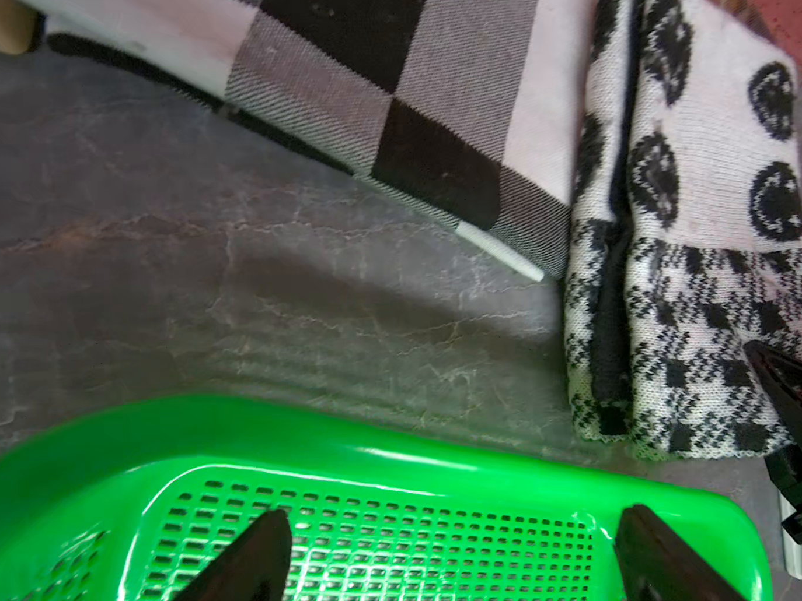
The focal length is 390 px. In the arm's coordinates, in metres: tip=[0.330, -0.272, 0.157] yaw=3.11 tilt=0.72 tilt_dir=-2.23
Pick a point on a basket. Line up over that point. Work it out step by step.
Basket: at (453, 548)
Going straight down, the gripper lands at: (392, 468)
Error right in the image: about 0.070 m
Error up in the image: about -0.078 m
Image right, in the arm's axes = (cos(yaw), sin(yaw)) = (cos(3.11), sin(3.11)) = (-1.000, 0.032)
Image up, in the arm's axes = (-sin(yaw), cos(yaw)) = (-0.032, -1.000)
Move = error right * image right + error up * image up = 0.070 * (-1.000, 0.032) + (-0.078) * (-0.032, -1.000) = (-0.068, 0.080) m
Target = tip + move = (0.330, -0.272) + (-0.068, 0.080) = (0.262, -0.192) m
Distance to move = sqrt((-0.068)^2 + 0.080^2) = 0.105 m
Lined up already (within 0.02 m)? 0.105 >= 0.02, so no
